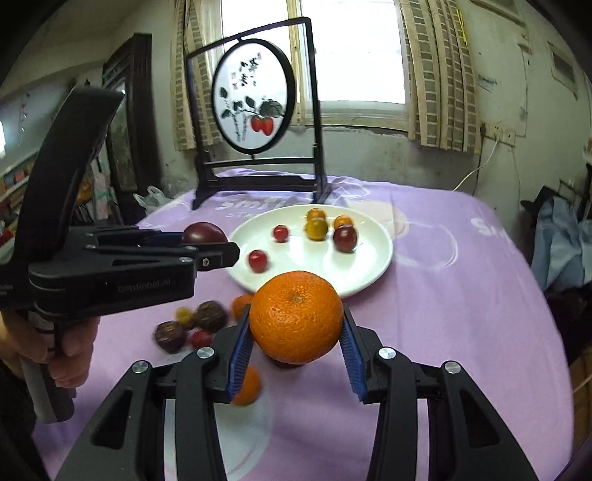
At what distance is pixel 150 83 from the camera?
1035 mm

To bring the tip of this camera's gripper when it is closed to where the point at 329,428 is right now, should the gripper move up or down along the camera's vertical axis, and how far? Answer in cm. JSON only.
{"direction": "down", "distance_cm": 11.8}

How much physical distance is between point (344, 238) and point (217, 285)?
0.668ft

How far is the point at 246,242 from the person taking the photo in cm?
38.7

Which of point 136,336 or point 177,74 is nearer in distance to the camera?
point 136,336

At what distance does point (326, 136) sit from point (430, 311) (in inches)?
39.79

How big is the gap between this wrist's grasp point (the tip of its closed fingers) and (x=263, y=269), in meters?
0.213

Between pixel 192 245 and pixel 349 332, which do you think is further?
pixel 192 245

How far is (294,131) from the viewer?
41.59 inches

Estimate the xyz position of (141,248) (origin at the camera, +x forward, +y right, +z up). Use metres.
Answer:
(0.101, -0.083, 0.002)

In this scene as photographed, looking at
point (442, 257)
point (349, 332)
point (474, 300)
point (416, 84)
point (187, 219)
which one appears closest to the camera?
point (349, 332)

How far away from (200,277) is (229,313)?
10.1 cm

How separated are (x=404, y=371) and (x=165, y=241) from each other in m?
0.177

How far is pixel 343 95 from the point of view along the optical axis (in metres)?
0.933

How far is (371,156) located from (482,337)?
3.284 feet

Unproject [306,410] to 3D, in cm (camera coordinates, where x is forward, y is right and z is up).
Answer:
(17.3, 0.9, -14.5)

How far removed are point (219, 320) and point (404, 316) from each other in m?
0.223

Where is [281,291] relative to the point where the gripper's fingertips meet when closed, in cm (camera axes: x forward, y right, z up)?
(-2.7, -0.8, 1.9)

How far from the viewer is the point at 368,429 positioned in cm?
14.8

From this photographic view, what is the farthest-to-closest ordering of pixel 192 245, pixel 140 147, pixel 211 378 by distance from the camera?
pixel 140 147 → pixel 192 245 → pixel 211 378

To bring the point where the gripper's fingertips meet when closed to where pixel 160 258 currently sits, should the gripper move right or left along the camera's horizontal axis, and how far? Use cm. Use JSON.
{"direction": "left", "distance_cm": 6.8}

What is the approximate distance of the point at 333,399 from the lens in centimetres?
17.9

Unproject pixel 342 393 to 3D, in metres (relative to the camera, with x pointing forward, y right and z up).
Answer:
(0.183, 0.043, -0.134)

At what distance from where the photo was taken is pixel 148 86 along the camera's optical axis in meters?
1.033

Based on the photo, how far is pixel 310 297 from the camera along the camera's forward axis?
3.95 inches

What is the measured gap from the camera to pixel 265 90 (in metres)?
0.395

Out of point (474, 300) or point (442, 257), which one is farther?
point (442, 257)
